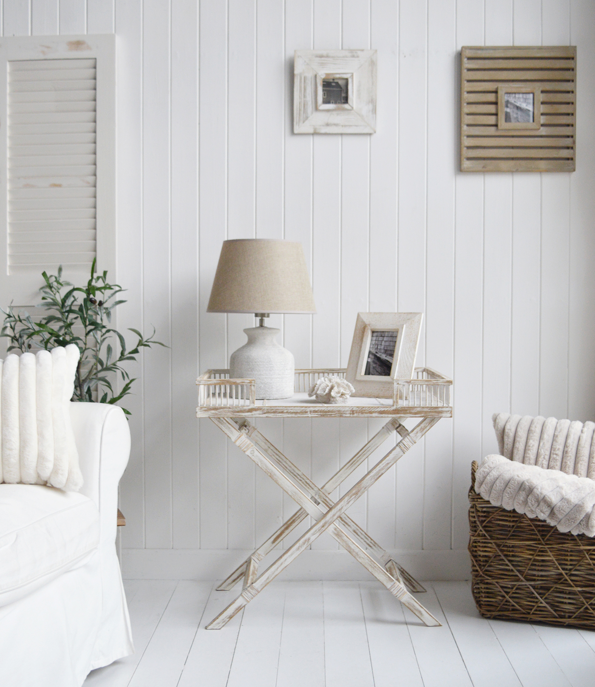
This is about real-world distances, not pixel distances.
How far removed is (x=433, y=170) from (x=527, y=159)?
13.6 inches

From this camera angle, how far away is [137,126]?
7.18 ft

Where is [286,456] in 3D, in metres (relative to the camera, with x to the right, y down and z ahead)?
(-0.04, 0.42, 2.17)

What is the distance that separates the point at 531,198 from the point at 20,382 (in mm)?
1859

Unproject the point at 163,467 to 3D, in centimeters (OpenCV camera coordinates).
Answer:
(-51, 48, 222)

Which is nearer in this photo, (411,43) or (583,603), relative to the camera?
(583,603)

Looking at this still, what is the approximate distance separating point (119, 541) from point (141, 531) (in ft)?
0.28

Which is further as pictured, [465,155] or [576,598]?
[465,155]

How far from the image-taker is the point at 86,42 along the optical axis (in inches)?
84.6

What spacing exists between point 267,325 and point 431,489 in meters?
0.88

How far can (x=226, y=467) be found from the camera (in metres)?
2.22

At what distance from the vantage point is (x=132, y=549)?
2.22 meters

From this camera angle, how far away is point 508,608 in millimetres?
1846

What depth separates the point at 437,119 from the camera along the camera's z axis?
2.18 metres

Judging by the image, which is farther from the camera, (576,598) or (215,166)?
(215,166)

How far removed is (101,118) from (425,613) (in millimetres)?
2068

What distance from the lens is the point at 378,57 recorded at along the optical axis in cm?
216

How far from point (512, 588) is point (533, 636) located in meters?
0.14

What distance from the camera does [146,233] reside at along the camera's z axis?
2.20 metres

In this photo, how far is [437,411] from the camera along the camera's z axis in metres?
1.71

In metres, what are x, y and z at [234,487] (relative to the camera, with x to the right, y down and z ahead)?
(-0.24, 0.55, 2.22)
